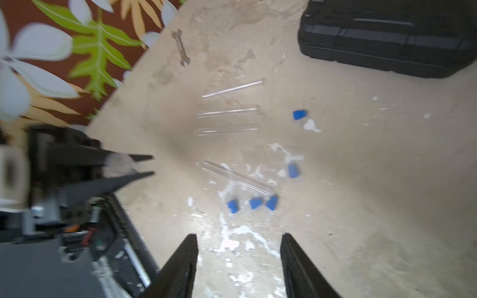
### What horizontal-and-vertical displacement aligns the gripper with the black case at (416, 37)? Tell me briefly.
24.7 centimetres right and 11.3 centimetres up should do it.

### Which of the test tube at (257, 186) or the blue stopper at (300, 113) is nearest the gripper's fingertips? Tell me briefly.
The nearer one: the test tube.

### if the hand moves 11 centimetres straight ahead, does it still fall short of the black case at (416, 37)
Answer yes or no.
yes

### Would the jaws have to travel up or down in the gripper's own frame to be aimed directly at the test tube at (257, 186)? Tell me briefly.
It's down in the gripper's frame.

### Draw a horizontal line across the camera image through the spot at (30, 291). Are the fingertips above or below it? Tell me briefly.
The fingertips appear above the spot at (30, 291) in the camera image.

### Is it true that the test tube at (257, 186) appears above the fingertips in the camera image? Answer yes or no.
Yes.

